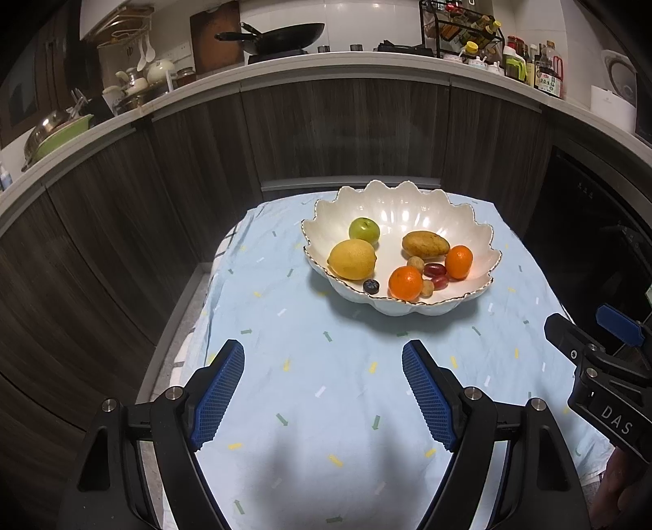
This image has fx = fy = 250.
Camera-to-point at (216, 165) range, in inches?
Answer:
27.8 inches.
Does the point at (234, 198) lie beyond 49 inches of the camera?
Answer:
Nope.
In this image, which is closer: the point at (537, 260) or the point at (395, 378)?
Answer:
The point at (395, 378).
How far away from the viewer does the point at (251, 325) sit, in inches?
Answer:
12.1 inches.
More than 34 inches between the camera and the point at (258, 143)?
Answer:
Nope.
